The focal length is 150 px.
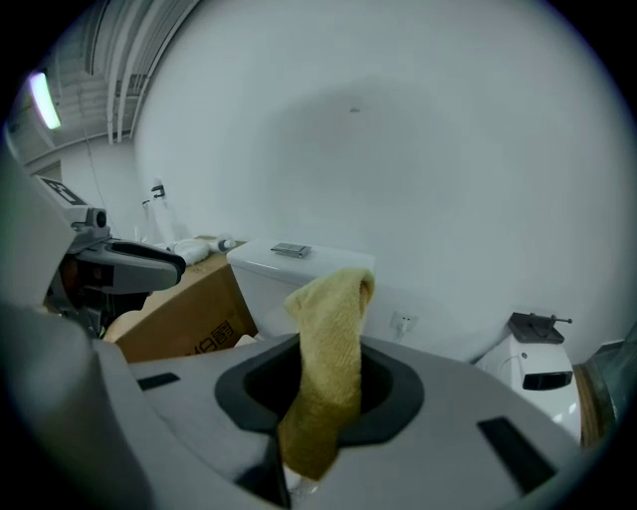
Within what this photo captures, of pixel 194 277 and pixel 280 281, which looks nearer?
pixel 280 281

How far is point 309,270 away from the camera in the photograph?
0.900ft

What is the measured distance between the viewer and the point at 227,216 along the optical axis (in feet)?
2.12

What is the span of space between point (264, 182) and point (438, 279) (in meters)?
0.64

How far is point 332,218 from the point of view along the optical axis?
1.411 feet

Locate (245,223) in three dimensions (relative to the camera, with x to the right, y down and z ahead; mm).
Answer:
(-325, -144, 607)

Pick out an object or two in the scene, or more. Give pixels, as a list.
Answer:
- cloth (327, 358)

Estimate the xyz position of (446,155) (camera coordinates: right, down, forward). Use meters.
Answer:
(0.284, -0.227, 0.240)

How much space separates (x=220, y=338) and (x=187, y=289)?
24.5cm

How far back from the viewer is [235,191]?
1.825 ft

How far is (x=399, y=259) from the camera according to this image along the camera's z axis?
15.52 inches

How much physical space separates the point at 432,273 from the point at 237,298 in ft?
2.22

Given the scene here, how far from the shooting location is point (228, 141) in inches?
18.33

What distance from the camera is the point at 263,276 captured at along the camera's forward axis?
0.32 metres

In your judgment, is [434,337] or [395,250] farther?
[434,337]

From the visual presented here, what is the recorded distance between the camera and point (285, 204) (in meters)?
0.48

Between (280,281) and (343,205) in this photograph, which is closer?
(280,281)

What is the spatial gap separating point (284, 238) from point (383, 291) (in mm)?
391
